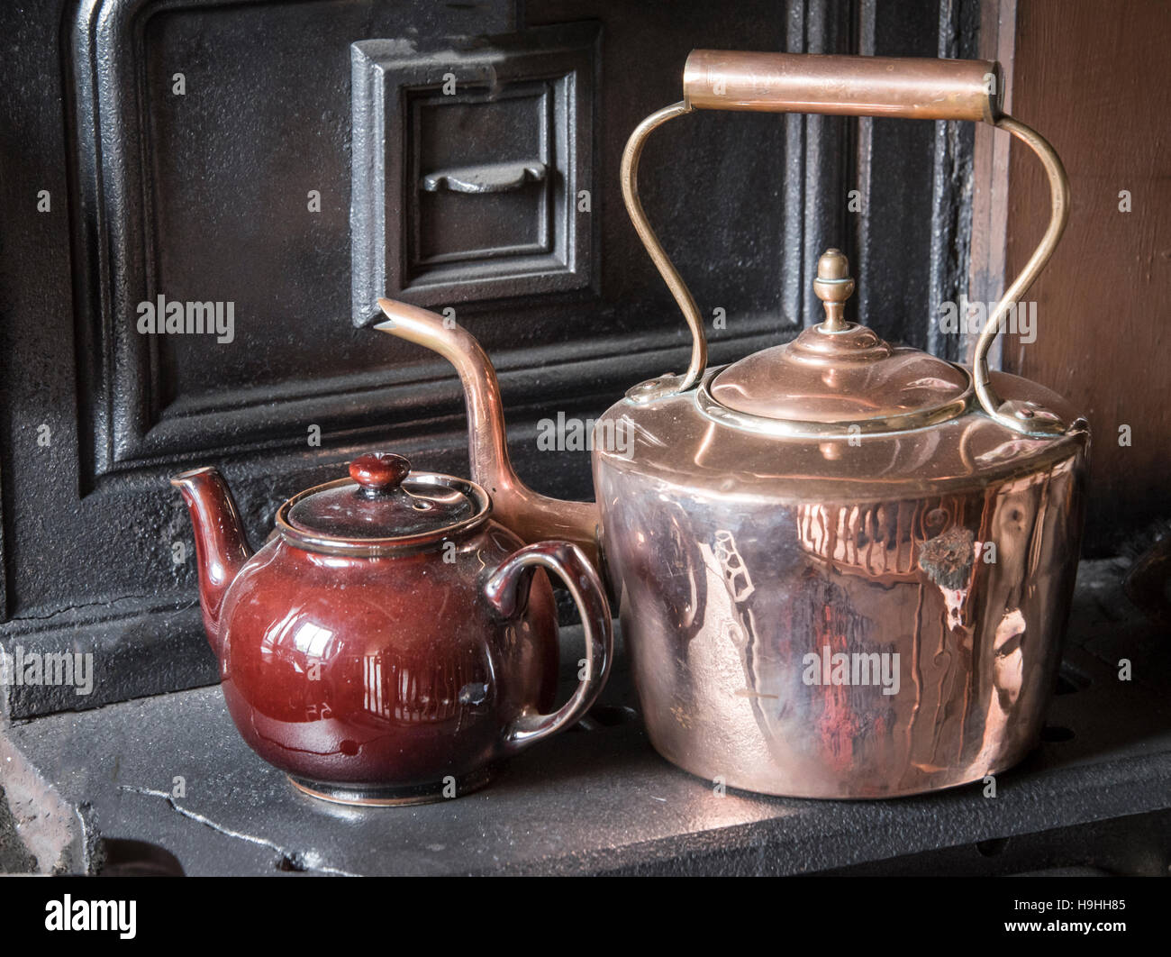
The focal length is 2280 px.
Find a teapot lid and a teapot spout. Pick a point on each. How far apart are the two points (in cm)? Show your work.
Teapot lid: at (836, 378), depth ≈ 92.4 cm
Teapot spout: at (492, 434), depth ≈ 100.2 cm
Gap in the image plane ≈ 14.4 cm
Depth gap = 100.2 − 92.4 = 7.8 cm
Straight-line distance = √(gap in the image plane² + depth gap²) = √(14.4² + 7.8²) = 16.4 cm
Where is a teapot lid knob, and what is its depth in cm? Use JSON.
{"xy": [834, 288], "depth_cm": 93.5}
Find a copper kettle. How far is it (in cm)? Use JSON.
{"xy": [822, 501], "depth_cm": 87.5}
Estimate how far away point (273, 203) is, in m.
1.039
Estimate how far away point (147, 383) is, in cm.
102.9
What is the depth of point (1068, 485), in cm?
91.5
